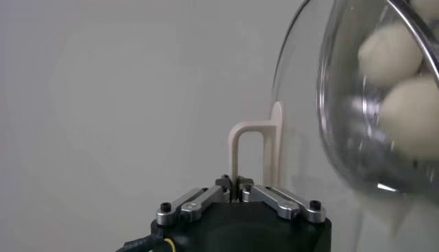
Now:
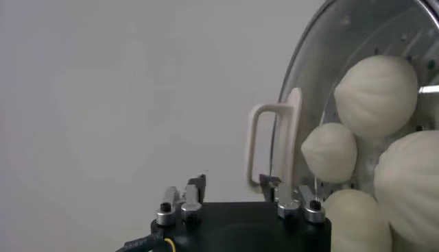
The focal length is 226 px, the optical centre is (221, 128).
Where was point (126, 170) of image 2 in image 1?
[166, 108]
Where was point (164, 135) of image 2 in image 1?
[202, 73]
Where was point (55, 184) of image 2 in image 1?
[100, 123]
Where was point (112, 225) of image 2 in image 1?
[155, 162]
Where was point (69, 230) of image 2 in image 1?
[115, 166]
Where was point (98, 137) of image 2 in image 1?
[138, 76]
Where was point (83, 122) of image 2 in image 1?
[123, 62]
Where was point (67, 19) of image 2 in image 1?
out of view
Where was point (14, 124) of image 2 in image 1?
[60, 66]
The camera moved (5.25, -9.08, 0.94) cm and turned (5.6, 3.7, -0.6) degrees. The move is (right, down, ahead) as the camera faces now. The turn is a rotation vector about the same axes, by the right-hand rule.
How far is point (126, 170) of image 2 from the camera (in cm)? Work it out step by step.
Same point in image 1: (166, 108)
Lens distortion: small
Without the rotation = (166, 108) rotated by (-5.6, -3.7, 0.6) degrees = (151, 129)
Parallax in y = 129 − 170 = -41 px
Pixels from centre = 129 − 128 = 1 px
Depth = (focal length × move down − pixels from centre × move ahead) ÷ parallax = (226 × (-9.08) − 1 × 0.94) ÷ (-41) = (-2052.08 − 0.94) ÷ (-41) = -2053.02 ÷ (-41) = 50.1 cm
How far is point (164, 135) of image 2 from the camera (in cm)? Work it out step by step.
Same point in image 1: (202, 73)
Lens distortion: small
Without the rotation = (202, 73) rotated by (-5.6, -3.7, 0.6) degrees = (188, 95)
Parallax in y = 95 − 135 = -40 px
Pixels from centre = 95 − 128 = -33 px
Depth = (focal length × move down − pixels from centre × move ahead) ÷ parallax = (226 × (-9.08) − (-33) × 0.94) ÷ (-40) = (-2052.08 − (-31.02)) ÷ (-40) = -2021.06 ÷ (-40) = 50.5 cm
